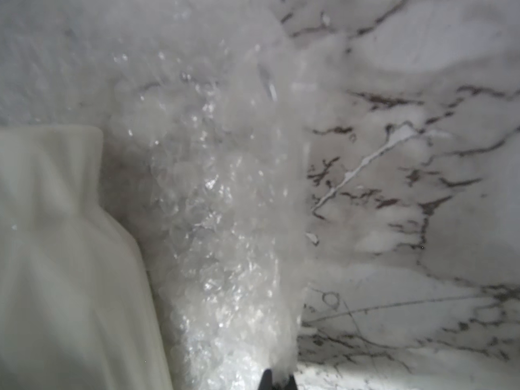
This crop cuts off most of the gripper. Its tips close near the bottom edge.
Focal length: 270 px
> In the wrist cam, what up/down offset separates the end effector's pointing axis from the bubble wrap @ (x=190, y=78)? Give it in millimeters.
Just 90 millimetres up.
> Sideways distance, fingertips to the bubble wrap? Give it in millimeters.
Maybe 27 millimetres to the left.
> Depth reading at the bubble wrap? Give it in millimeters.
I'd say 79 millimetres.
